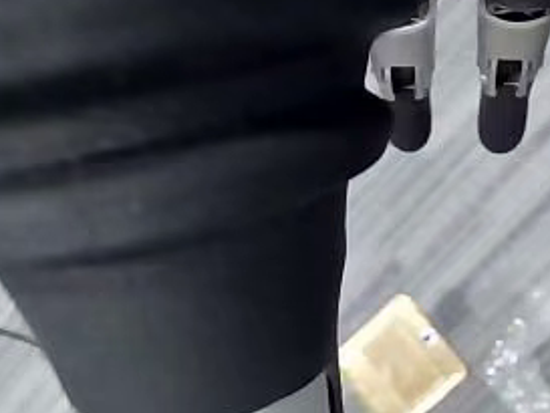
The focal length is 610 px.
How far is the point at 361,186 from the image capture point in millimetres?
665

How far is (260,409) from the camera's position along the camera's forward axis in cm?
6.3

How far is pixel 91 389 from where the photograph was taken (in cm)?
6.5

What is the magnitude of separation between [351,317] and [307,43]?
0.610m

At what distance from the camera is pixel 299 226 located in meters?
0.059

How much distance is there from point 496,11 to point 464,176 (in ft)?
1.646

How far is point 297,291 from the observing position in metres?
0.061

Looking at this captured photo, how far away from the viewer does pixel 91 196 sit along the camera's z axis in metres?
0.055

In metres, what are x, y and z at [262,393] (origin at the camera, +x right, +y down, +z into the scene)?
(-0.001, 0.019, 0.063)

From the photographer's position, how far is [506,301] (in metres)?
0.565

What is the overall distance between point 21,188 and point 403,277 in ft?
1.945

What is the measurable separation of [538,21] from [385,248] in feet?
1.699

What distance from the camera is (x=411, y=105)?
161 mm

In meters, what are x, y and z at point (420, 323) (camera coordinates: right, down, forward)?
(0.147, 0.119, 0.601)

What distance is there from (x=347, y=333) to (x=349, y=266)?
73 mm

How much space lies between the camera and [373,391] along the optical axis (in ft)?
2.013

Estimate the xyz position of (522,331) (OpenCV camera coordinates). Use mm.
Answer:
(240, 120, 552)
